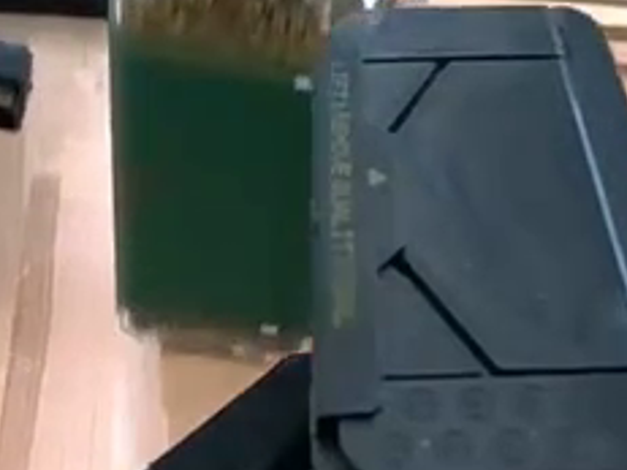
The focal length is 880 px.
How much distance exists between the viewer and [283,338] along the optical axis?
18.1 centimetres

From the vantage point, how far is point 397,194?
0.279ft

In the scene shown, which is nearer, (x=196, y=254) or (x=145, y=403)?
(x=196, y=254)

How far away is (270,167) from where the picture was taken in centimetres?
15.3

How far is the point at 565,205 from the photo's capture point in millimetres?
84

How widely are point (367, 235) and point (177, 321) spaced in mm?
106

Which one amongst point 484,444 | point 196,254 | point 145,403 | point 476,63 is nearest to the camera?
point 484,444

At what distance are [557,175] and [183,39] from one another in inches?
2.90

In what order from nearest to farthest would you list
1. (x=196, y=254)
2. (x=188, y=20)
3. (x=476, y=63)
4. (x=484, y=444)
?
(x=484, y=444), (x=476, y=63), (x=188, y=20), (x=196, y=254)

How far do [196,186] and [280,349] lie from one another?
0.144 ft

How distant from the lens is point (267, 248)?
0.165 meters

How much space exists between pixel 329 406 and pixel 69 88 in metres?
0.505

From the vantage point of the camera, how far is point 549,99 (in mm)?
93

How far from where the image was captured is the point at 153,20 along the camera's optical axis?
13.9 centimetres

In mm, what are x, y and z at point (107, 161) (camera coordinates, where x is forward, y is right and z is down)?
(497, -113, -40)

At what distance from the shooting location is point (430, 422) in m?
0.070

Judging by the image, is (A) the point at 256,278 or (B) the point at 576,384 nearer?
(B) the point at 576,384

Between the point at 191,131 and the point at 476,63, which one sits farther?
the point at 191,131

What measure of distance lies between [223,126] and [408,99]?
6.0cm

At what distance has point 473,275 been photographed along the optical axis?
7.9cm

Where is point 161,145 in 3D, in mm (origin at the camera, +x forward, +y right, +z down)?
(152, -25, -15)

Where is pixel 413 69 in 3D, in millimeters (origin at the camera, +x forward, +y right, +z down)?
(97, 11, -18)

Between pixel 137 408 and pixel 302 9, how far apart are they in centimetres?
27.1
